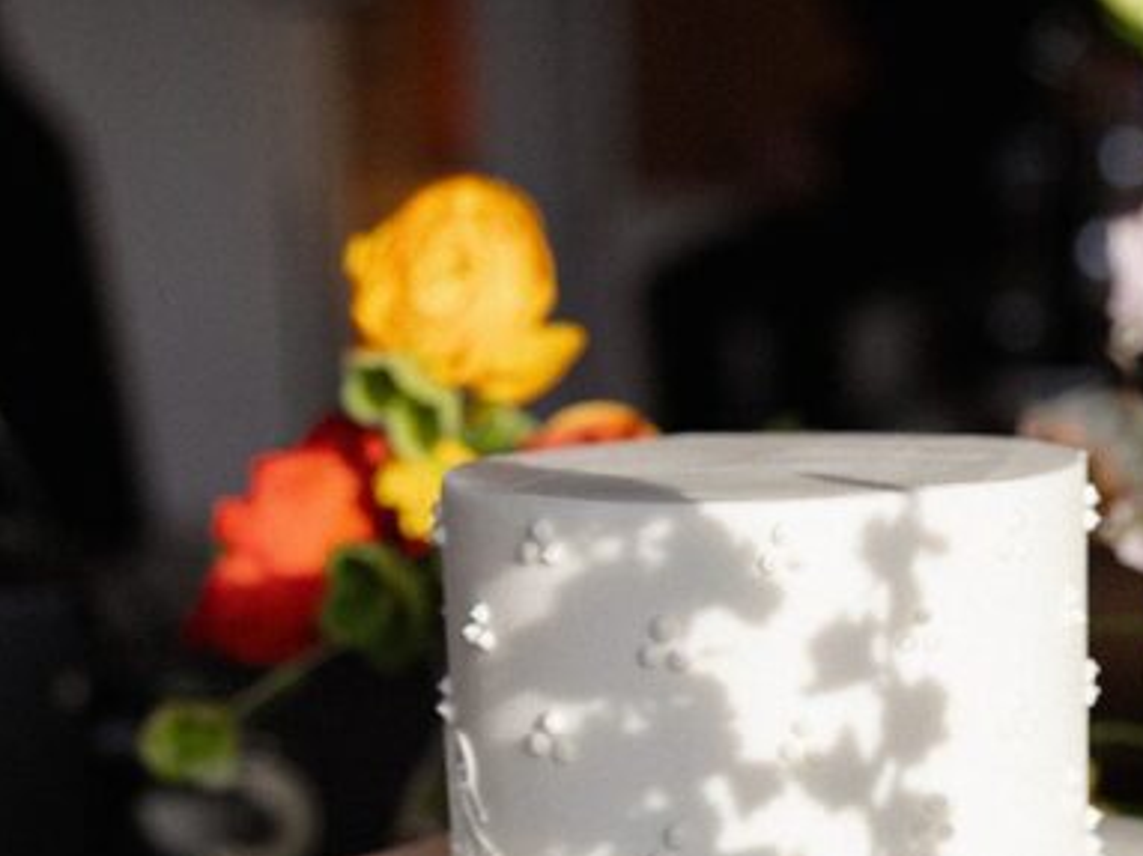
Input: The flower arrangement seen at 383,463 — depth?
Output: roughly 132.3 centimetres
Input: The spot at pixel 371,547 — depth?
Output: roughly 132.1 centimetres
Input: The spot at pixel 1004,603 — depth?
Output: roughly 112.0 centimetres
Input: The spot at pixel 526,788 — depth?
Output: roughly 113.7 centimetres
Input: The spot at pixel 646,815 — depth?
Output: roughly 112.0 centimetres
